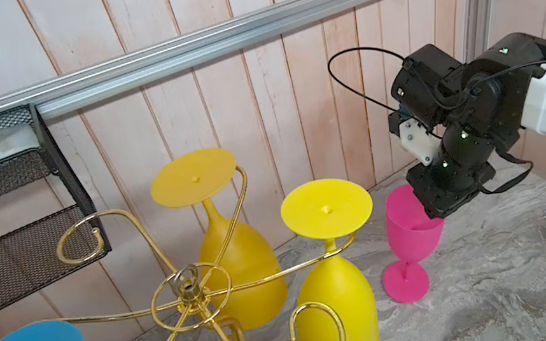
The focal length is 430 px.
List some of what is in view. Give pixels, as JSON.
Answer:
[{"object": "wine glass rack", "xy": [191, 292]}, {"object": "pink wine glass", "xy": [408, 231]}]

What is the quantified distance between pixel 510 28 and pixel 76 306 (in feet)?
2.842

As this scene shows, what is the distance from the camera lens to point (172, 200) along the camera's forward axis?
1.291ft

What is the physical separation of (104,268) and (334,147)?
0.407 metres

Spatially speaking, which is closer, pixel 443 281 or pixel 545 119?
pixel 545 119

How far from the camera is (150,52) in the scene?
0.562 meters

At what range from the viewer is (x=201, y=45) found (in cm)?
58.2

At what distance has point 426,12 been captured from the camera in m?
0.774

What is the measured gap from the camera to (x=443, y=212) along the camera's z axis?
48.2cm

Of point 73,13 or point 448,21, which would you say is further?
point 448,21

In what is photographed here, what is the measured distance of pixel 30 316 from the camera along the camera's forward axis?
673mm

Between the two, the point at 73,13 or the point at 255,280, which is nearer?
the point at 255,280

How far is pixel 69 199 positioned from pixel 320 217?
15.92 inches

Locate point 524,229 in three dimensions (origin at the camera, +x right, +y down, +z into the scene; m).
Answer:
(0.443, 0.100, 0.679)

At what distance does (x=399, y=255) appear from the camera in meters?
0.595

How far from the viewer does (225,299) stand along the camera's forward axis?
0.331 metres

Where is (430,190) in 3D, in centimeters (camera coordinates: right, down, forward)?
(19.0, 2.3, 48.8)

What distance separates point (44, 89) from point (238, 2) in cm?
25.4
